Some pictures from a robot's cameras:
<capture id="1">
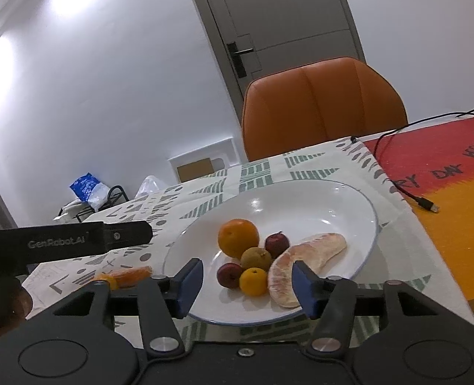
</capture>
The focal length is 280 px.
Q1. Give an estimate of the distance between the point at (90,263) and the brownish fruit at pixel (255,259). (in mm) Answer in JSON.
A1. {"answer_mm": 300}

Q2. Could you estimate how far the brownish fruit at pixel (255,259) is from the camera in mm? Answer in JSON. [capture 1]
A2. {"answer_mm": 249}

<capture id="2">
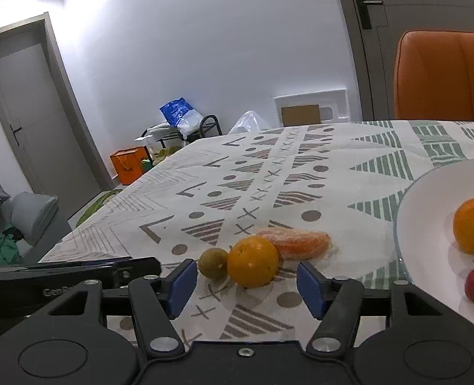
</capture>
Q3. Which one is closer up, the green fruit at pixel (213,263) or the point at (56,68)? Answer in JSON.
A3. {"answer": "green fruit at pixel (213,263)"}

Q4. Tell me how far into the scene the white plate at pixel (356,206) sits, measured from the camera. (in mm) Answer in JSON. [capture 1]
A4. {"answer_mm": 248}

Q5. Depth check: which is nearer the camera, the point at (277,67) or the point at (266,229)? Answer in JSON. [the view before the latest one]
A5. {"answer": "point at (266,229)"}

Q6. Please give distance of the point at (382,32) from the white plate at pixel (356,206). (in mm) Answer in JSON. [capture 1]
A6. {"answer_mm": 1326}

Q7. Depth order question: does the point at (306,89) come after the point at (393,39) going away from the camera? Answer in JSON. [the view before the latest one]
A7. {"answer": false}

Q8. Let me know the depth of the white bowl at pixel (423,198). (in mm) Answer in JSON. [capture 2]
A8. {"answer_mm": 182}

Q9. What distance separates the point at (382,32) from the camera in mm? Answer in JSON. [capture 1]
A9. {"answer_mm": 1079}

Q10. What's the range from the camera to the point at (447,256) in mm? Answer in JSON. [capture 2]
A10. {"answer_mm": 155}

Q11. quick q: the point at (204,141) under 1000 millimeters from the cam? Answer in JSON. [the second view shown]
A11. {"answer": true}

